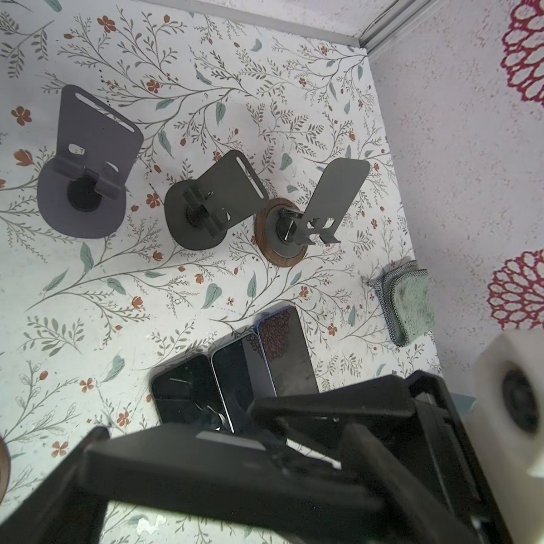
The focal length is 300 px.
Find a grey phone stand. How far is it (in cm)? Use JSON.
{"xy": [71, 214], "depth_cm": 29.6}
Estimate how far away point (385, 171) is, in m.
0.55
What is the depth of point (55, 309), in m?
0.28
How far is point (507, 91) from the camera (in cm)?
48.1
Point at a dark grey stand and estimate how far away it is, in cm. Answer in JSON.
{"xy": [346, 171], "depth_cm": 31.9}
